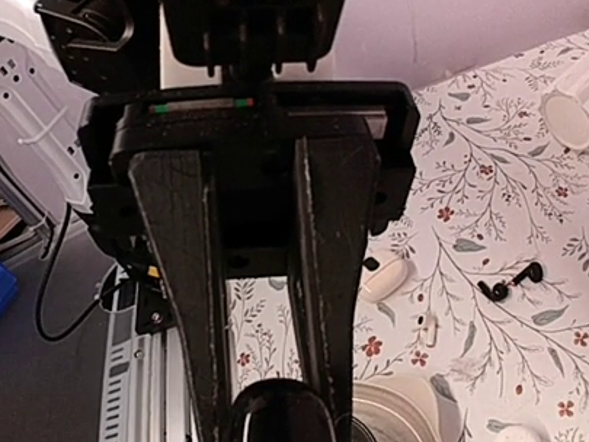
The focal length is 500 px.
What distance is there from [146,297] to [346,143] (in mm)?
499

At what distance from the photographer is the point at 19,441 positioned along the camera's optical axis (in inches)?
19.84

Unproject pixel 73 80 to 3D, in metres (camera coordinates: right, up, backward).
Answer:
(-0.121, 0.079, -0.248)

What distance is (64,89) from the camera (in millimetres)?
442

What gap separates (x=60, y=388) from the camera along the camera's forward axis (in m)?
0.537

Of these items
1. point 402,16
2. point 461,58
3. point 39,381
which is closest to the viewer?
point 39,381

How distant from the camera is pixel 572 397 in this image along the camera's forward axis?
0.326m

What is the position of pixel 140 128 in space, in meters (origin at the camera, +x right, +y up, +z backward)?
(-0.041, 0.025, -0.129)

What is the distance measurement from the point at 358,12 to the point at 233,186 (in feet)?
1.956

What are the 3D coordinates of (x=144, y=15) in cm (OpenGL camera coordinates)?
(-6.9, 9.7, -21.2)

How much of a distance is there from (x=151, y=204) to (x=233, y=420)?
57mm

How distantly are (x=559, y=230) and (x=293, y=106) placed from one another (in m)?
0.384

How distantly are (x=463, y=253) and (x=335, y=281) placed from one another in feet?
1.236

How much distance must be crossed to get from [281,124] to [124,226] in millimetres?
65

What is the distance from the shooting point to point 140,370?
51.1 centimetres

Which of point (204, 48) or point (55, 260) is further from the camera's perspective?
point (55, 260)

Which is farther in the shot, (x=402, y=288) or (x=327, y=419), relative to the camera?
(x=402, y=288)

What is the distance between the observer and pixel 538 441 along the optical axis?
0.301 metres

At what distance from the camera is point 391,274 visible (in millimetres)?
451

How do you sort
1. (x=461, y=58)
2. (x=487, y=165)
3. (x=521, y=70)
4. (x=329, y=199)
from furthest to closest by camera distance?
(x=461, y=58)
(x=521, y=70)
(x=487, y=165)
(x=329, y=199)

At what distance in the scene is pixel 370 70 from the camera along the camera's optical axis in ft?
2.344

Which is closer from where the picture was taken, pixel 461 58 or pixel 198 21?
pixel 198 21

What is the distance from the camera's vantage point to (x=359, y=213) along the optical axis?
0.404 feet
